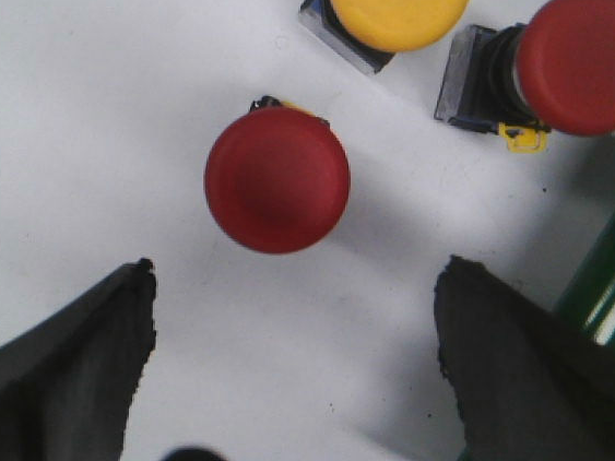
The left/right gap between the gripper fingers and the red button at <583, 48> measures 0.08 m right.
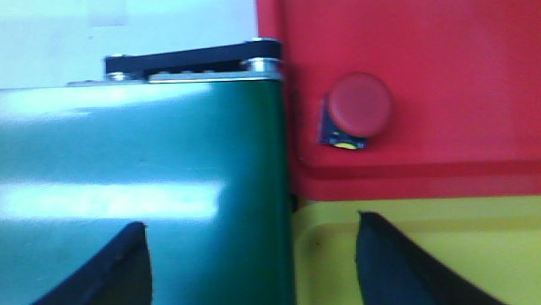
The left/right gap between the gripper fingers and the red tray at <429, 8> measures 0.14 m right.
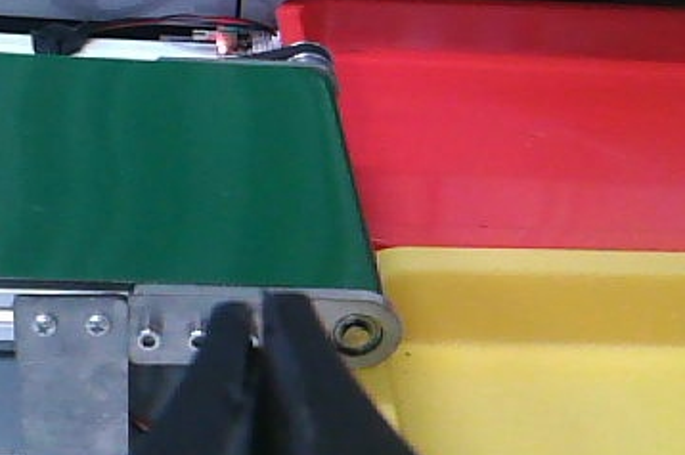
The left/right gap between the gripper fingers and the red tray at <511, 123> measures 0.14 m right.
